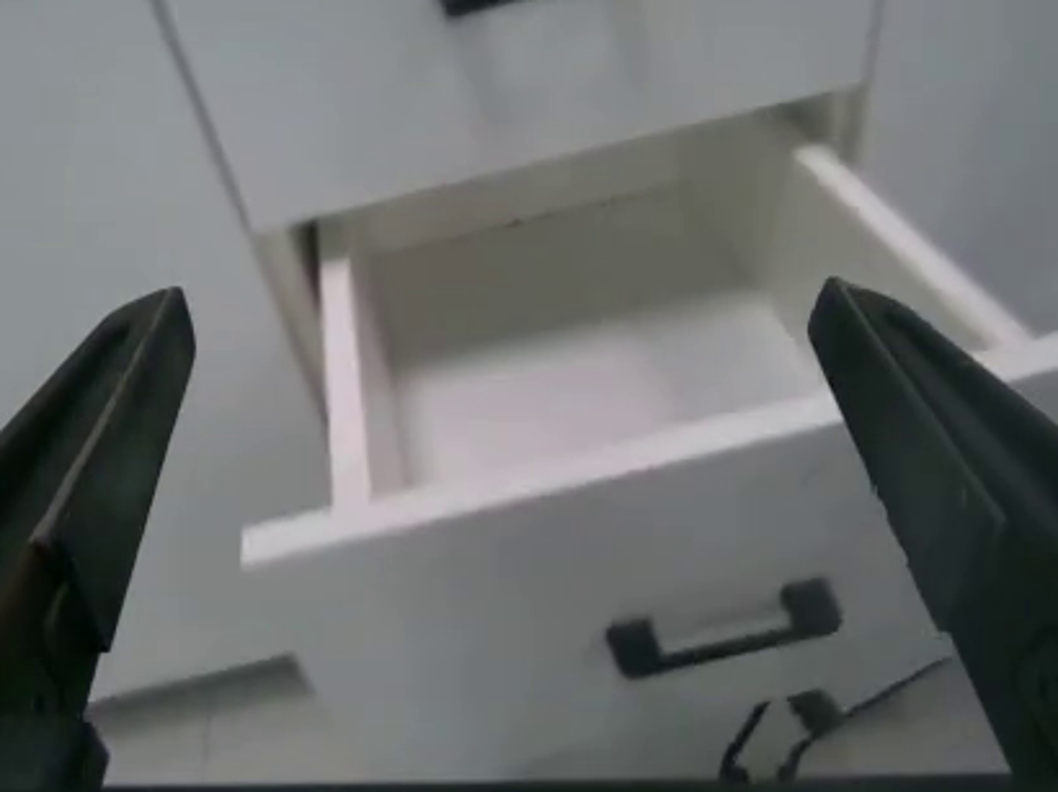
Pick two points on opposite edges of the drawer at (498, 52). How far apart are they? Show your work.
True size ≈ 37.7 cm
Edge pixels: (184, 52), (863, 52)
Apparent size = 863 − 184 = 679 px
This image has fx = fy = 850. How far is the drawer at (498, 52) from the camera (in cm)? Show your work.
Depth = focal length × true size ÷ apparent size = 850 × 37.7 ÷ 679 = 47.2 cm
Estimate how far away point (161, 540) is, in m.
0.648
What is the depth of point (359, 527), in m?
0.318
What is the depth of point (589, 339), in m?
0.615
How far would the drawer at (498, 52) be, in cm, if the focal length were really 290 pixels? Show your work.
Depth = focal length × true size ÷ apparent size = 290 × 37.7 ÷ 679 = 16.1 cm
